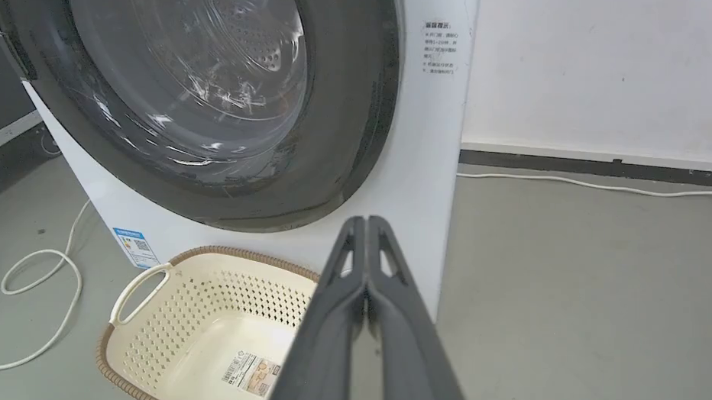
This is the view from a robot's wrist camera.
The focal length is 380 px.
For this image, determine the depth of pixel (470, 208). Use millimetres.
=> 892
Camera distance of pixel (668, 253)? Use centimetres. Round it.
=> 74
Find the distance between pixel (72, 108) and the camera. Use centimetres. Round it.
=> 48
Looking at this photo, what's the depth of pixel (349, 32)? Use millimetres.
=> 324
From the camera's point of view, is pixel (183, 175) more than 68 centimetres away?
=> No
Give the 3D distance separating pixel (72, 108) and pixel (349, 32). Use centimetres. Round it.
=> 40
